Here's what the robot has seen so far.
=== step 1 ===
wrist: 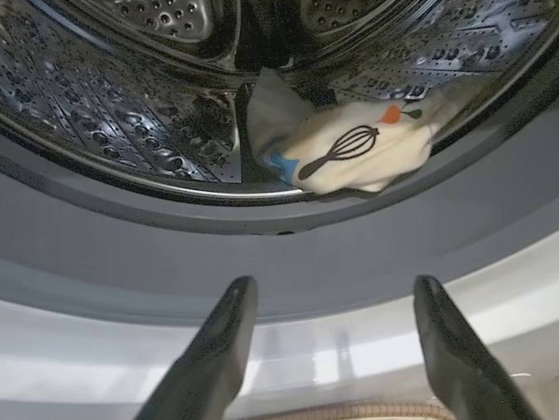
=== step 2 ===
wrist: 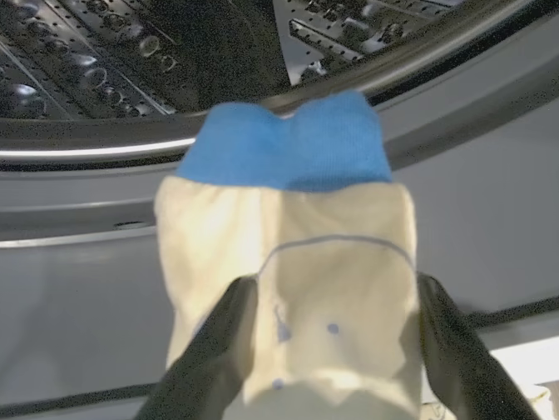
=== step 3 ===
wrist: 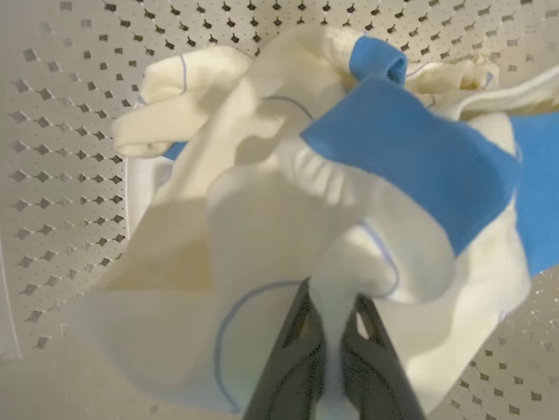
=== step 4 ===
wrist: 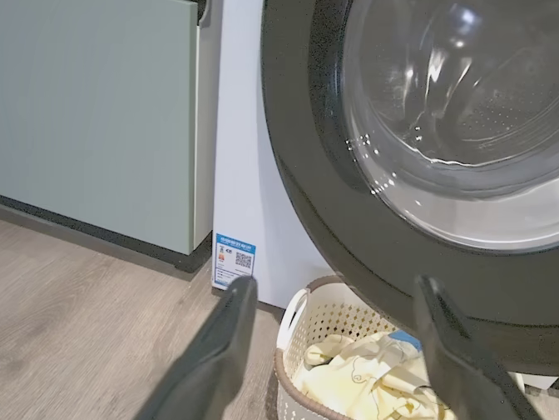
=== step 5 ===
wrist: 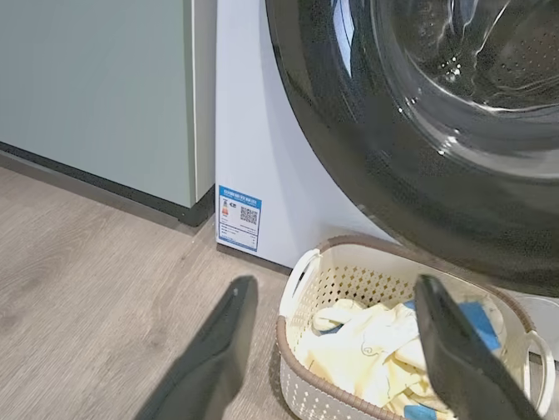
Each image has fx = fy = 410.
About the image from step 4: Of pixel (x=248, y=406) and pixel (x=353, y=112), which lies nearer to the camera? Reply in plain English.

I'd say pixel (x=353, y=112).

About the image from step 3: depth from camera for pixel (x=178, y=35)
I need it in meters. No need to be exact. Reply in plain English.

Depth: 0.22 meters.

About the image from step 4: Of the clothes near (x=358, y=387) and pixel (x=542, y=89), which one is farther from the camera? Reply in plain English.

The farther one is the clothes near (x=358, y=387).

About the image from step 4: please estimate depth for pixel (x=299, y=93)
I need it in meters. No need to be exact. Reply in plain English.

Somewhere near 0.47 meters.

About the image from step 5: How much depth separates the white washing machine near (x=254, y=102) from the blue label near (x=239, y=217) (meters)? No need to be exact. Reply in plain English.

0.14 meters behind.

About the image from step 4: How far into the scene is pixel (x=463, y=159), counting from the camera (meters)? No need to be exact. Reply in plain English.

Depth: 0.48 meters.

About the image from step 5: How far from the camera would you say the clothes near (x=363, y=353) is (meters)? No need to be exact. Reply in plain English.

It's roughly 0.44 meters from the lens.

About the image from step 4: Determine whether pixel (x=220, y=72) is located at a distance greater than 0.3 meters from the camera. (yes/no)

Yes

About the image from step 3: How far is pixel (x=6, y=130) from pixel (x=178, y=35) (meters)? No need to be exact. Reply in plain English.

About 0.10 meters.

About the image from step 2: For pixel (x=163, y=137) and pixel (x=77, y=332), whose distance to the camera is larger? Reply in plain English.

I think pixel (x=163, y=137).

